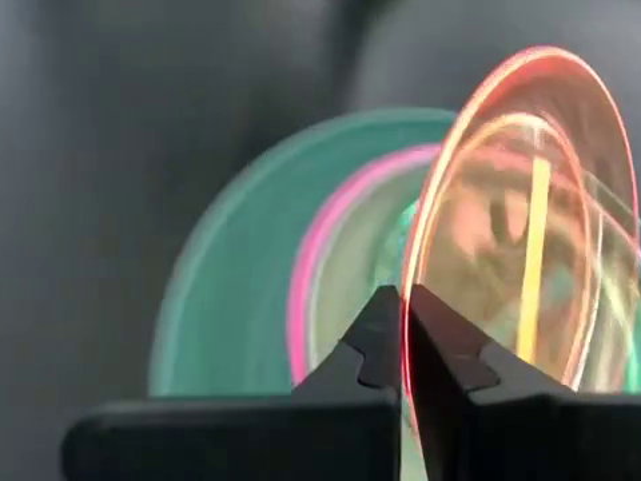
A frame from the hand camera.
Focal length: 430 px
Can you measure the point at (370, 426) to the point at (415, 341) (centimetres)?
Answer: Roughly 5.3 cm in a straight line.
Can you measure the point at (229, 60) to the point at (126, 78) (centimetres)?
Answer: Roughly 5.9 cm in a straight line.
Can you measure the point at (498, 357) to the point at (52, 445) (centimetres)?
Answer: Roughly 17.3 cm in a straight line.
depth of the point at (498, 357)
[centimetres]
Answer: Roughly 6.7 cm from the viewpoint.
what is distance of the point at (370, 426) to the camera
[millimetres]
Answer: That's 33 mm.
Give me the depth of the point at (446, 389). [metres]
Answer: 0.067 m from the camera.
